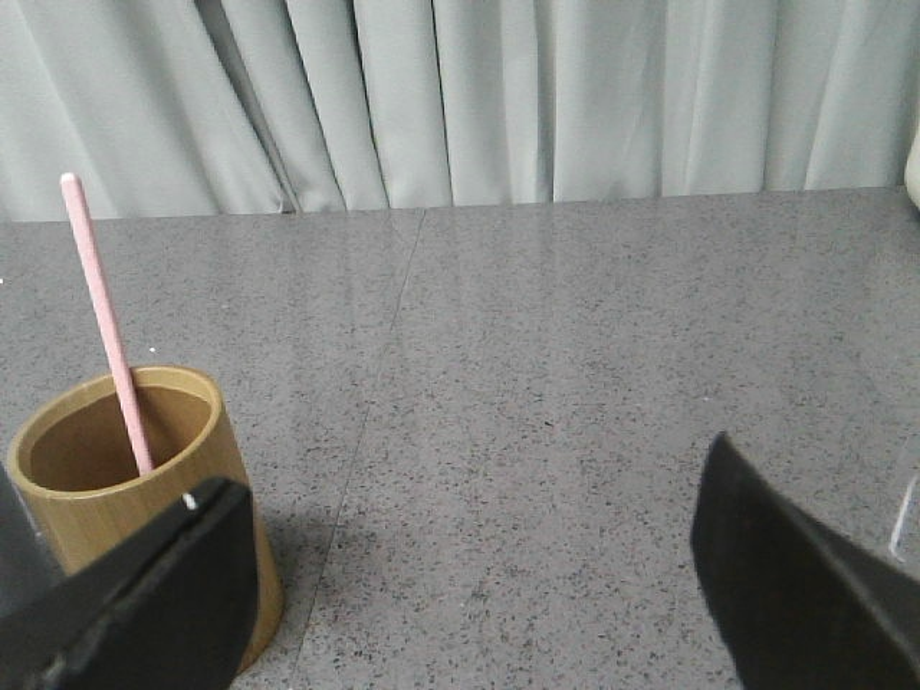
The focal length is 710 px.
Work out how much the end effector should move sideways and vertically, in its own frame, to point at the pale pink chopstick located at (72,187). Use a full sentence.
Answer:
Aligning the claw with the pale pink chopstick located at (72,187) in the tool frame takes 16.6cm left and 2.1cm up.
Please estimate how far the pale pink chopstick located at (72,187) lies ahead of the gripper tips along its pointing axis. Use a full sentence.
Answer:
The approach depth from the fingertips to the pale pink chopstick located at (72,187) is about 20.4cm.
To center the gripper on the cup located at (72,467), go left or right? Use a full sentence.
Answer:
From the hand's current position, the cup located at (72,467) is to the left.
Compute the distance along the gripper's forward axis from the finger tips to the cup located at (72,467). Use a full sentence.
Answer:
In the pointing direction, the distance still to close between the jaws and the cup located at (72,467) is 16.9cm.
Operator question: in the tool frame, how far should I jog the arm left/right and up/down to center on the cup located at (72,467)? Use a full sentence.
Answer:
In the tool frame, pointing the fingers straight at the cup located at (72,467) calls for a shift of 17.0cm left and 9.4cm down.
